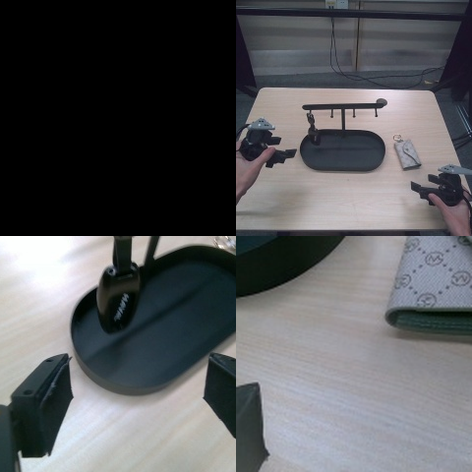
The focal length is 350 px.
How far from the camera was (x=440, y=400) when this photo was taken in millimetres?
150

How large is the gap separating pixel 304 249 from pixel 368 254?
0.04 m

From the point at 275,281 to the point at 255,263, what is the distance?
0.02 metres

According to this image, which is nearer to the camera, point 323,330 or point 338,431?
point 338,431

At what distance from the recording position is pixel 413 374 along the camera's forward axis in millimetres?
161

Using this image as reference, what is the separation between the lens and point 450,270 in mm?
163

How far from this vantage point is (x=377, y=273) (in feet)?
0.67

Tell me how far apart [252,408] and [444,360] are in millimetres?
100

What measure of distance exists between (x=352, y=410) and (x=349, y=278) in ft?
0.28

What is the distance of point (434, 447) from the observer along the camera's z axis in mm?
140

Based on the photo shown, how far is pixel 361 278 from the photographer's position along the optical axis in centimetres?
20.4

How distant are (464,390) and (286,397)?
0.08m

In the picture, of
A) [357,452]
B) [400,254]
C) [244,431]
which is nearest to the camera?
[244,431]

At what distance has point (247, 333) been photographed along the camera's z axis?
0.20 meters

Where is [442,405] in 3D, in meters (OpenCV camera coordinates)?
(0.038, 0.022, 0.149)

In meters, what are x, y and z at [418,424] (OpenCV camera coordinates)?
(0.027, 0.030, 0.147)

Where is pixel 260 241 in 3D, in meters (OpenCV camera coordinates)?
(-0.064, -0.077, 0.246)

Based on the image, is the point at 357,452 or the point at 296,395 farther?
the point at 296,395

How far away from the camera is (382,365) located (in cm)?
16.8

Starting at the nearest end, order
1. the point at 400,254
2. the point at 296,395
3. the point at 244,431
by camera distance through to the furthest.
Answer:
the point at 244,431 → the point at 296,395 → the point at 400,254

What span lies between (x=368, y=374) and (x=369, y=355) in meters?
0.01

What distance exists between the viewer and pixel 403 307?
0.16 m

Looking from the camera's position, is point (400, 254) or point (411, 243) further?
point (400, 254)
